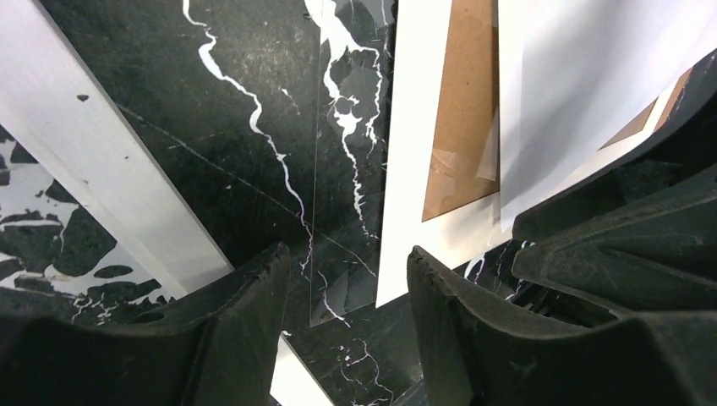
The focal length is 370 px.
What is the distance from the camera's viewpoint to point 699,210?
12.7 centimetres

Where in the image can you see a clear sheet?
(342, 169)

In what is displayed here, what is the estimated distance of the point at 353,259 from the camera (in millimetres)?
178

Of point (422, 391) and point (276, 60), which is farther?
point (422, 391)

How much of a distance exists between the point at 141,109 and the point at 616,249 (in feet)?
0.572

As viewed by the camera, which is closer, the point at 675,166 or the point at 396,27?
the point at 396,27

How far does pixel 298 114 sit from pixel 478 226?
14.6 cm

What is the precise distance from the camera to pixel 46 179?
9.3 centimetres

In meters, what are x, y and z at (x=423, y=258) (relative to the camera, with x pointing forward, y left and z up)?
(0.123, -0.024, -0.017)

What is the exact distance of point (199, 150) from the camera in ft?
0.367

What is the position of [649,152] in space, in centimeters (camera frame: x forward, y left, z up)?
(16.8, -13.9, 2.5)

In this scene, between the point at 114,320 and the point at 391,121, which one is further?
the point at 391,121

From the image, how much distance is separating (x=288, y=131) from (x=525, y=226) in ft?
0.472

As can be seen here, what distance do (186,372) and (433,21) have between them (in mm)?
135

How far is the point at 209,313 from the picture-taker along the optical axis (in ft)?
0.252

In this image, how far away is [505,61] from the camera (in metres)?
0.167

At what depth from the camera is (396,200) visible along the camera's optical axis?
17.2 centimetres

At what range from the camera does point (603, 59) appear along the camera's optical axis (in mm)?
216
